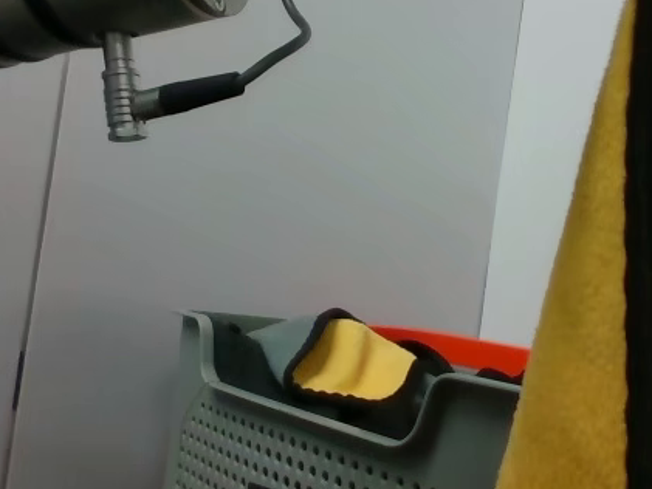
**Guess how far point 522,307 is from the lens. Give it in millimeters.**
818

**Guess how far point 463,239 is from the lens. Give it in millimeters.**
855

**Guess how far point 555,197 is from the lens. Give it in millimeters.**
805

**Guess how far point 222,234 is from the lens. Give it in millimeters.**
753

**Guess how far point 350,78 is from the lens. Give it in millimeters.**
796

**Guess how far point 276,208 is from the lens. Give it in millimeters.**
773

